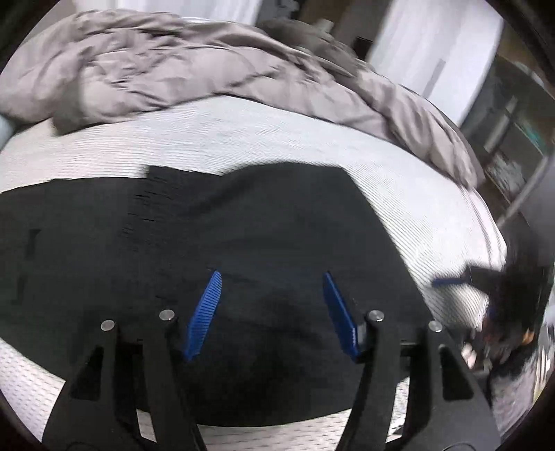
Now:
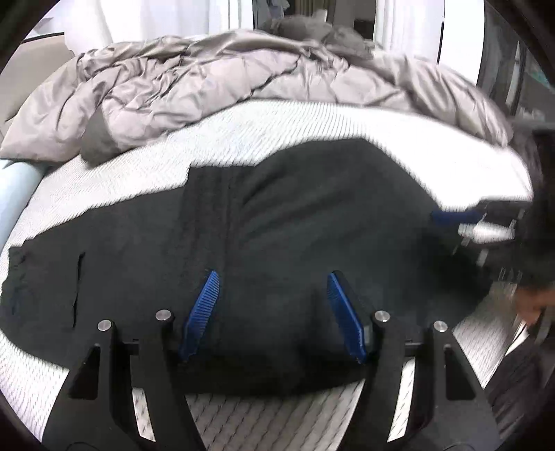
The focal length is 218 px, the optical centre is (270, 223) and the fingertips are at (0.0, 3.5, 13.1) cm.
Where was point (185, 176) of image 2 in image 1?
[145, 170]
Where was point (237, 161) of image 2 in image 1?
[198, 162]
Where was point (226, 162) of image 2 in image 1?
[189, 164]
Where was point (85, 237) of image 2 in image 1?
[35, 210]
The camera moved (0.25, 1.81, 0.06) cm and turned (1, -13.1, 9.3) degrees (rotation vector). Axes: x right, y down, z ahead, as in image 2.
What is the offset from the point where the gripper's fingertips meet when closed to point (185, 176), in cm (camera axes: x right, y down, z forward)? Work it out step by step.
Same point in image 1: (145, 170)
Lens distortion: too large to triangulate
Depth ~ 31.8 cm
Right of the camera ~ -13.3 cm
Down from the camera ~ -7.3 cm
From the fingertips = (right, down, depth) - fingertips = (-13.3, -7.3, 31.8) - (0.0, 3.5, 13.1) = (-13.3, -10.8, 18.7) cm
Would the fingertips close on that exact spot? no
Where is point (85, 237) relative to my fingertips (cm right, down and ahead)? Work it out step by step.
Same point in image 1: (35, 210)
Lens distortion: too large to triangulate
Depth ~ 21.3 cm
Right of the camera ~ -25.0 cm
Down from the camera ~ 1.9 cm
From the fingertips = (right, down, depth) - fingertips = (-25.0, 1.9, 21.3) - (0.0, 3.5, 13.1) = (-25.0, -1.6, 8.2) cm
Would the fingertips close on that exact spot? no
